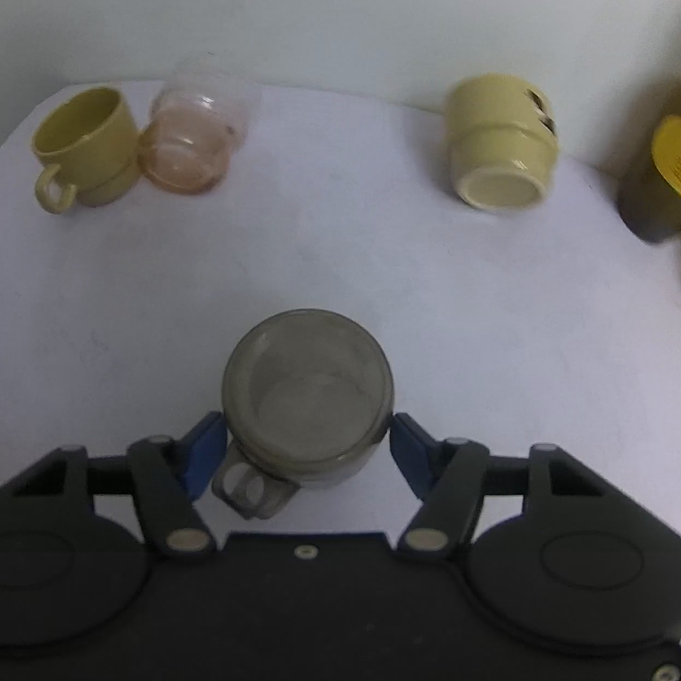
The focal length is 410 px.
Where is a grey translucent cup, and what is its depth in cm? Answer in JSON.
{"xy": [307, 391], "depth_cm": 13.4}
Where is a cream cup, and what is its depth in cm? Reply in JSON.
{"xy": [499, 145], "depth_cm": 21.7}
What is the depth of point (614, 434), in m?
0.206
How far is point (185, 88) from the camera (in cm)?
24.4
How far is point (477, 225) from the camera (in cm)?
26.5
